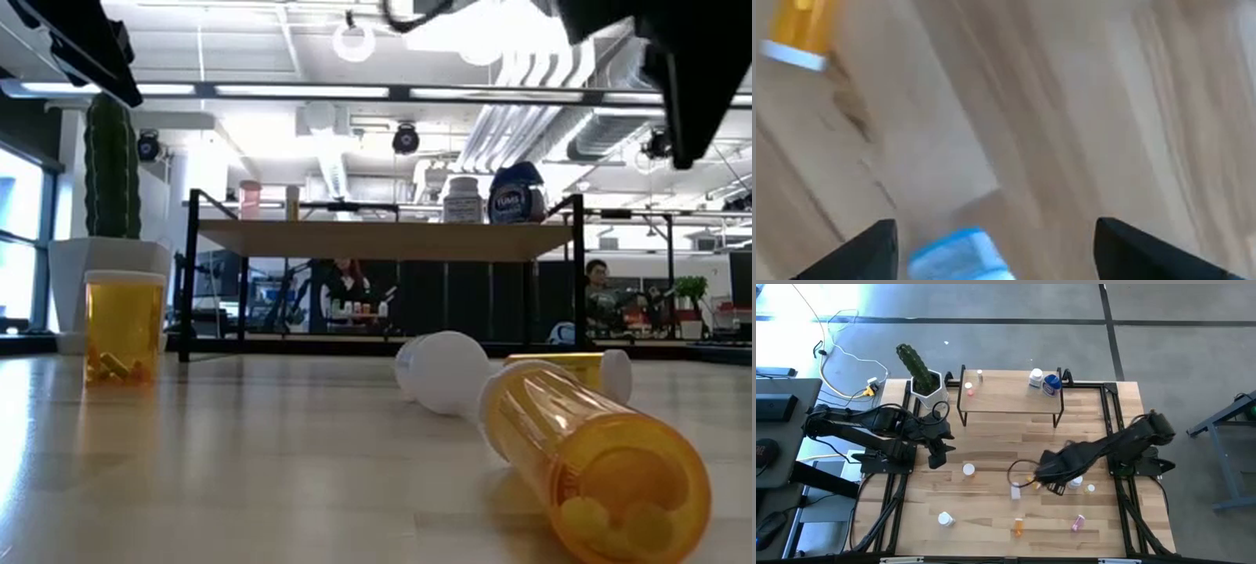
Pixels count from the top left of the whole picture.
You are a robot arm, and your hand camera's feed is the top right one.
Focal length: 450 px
the surface at <822, 156> observed depth (cm): 22.9
the surface at <1054, 234> observed depth (cm): 27.6
the surface at <1129, 43> observed depth (cm): 26.6
the surface at <1041, 241> observed depth (cm): 27.4
